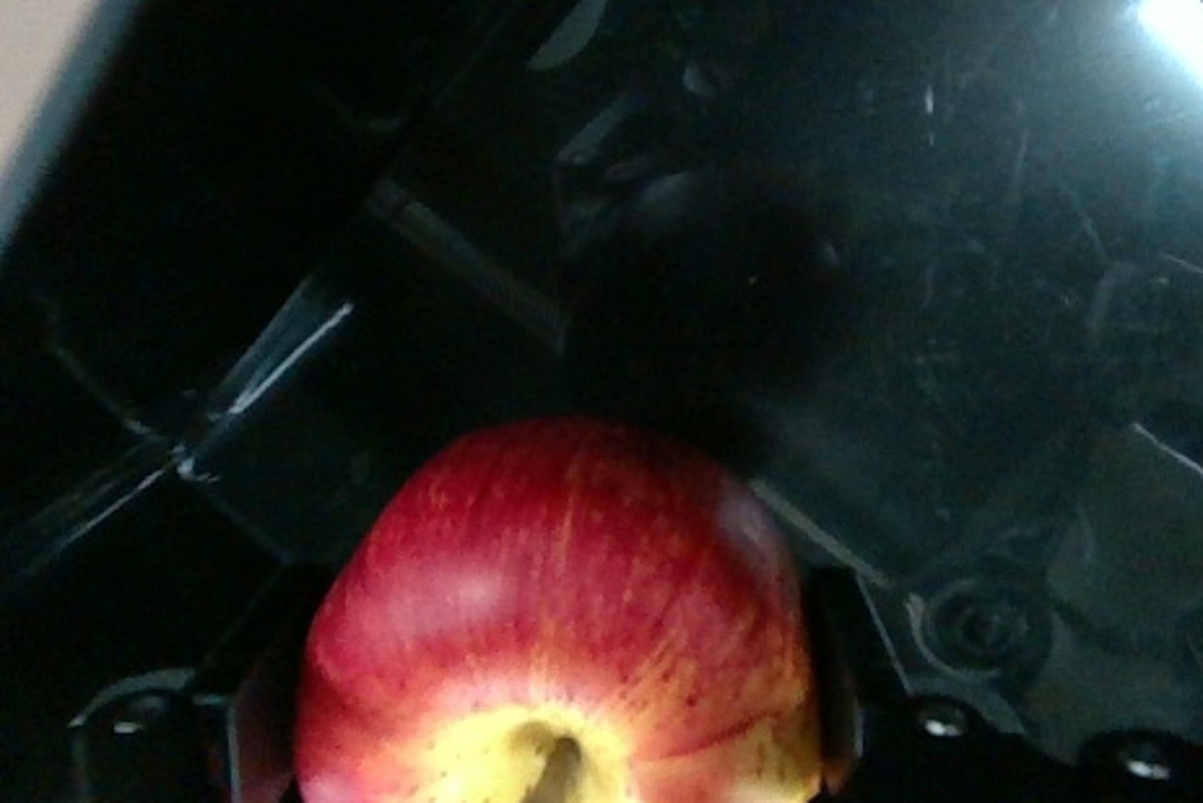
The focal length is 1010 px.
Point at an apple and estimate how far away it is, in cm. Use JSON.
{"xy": [557, 682], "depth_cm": 11.6}
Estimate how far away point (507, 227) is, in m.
0.19
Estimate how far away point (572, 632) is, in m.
0.12
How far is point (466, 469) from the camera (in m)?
0.13
